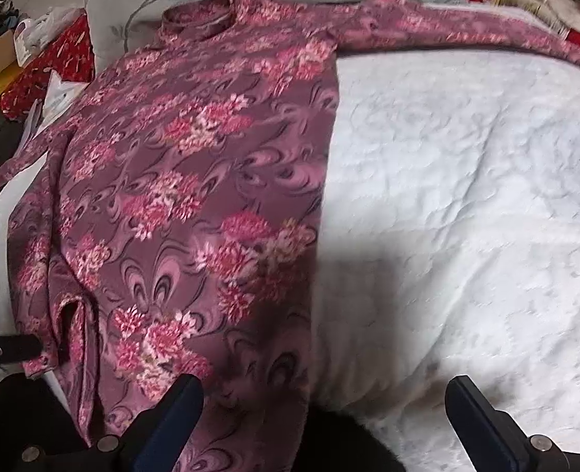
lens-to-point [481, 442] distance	7 cm
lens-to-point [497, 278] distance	13 cm
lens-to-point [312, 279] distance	15 cm
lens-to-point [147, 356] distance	16 cm
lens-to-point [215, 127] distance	22 cm
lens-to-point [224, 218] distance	18 cm
